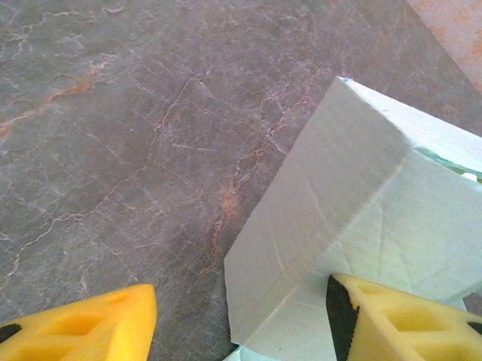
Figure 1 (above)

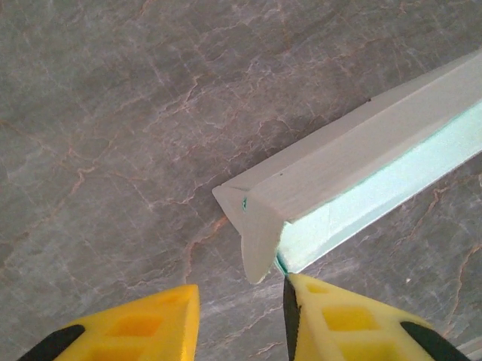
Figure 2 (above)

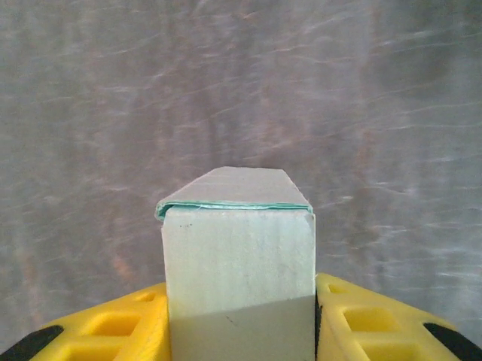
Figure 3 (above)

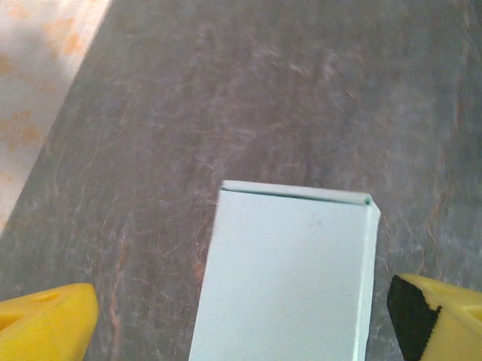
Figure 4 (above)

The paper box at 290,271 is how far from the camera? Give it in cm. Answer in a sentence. The paper box at 290,271 lies at roughly 17.7cm from the camera.
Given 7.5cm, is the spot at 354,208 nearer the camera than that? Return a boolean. False
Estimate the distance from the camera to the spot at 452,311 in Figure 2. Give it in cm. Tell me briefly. The spot at 452,311 in Figure 2 sits 26.4cm from the camera.
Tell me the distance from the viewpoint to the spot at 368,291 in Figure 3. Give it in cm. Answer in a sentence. The depth at the spot at 368,291 in Figure 3 is 7.5cm.
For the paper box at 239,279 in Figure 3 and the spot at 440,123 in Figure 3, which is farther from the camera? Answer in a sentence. Depth comparison of the paper box at 239,279 in Figure 3 and the spot at 440,123 in Figure 3: the farther is the spot at 440,123 in Figure 3.
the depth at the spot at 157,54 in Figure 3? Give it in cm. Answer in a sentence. Measured from the camera, the spot at 157,54 in Figure 3 is 18.8cm away.
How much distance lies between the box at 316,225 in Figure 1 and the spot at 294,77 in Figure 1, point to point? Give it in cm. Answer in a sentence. The box at 316,225 in Figure 1 and the spot at 294,77 in Figure 1 sit about 19.3cm from each other.
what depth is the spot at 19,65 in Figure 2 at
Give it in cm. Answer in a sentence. The depth at the spot at 19,65 in Figure 2 is 20.0cm.
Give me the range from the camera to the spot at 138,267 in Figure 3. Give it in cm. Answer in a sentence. The picture puts the spot at 138,267 in Figure 3 at a depth of 21.8cm.
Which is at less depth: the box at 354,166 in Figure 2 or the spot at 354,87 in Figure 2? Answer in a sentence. Of the spot at 354,87 in Figure 2 and the box at 354,166 in Figure 2, the one nearer the lens is the box at 354,166 in Figure 2.
